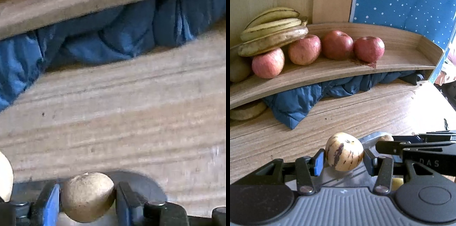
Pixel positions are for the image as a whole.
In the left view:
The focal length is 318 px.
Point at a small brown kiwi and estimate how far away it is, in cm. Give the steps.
Location: (87, 196)
Edges: (87, 173), (87, 223)
Size in the image = 223 - 173 = 50 px
Physical size ~ 2.4 cm
Depth = focal length * physical size / size in the image = 318 * 2.4 / 50 = 15.3 cm
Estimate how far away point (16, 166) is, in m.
0.250
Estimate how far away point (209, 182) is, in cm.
18.2
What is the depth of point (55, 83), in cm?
28.5
